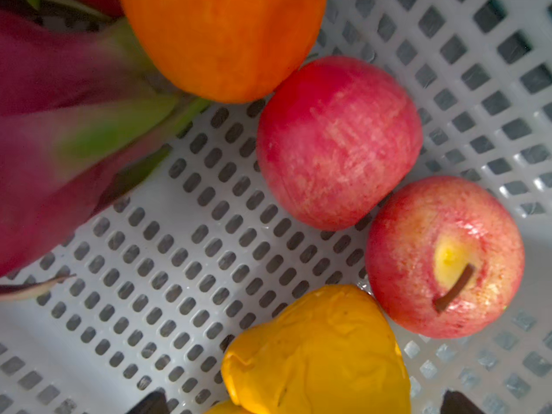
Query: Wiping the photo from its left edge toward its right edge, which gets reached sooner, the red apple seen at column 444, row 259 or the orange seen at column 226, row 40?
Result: The orange.
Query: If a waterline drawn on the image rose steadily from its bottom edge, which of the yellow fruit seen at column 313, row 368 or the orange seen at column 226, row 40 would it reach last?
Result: The orange.
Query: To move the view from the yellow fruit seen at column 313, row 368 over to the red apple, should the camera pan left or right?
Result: Right.
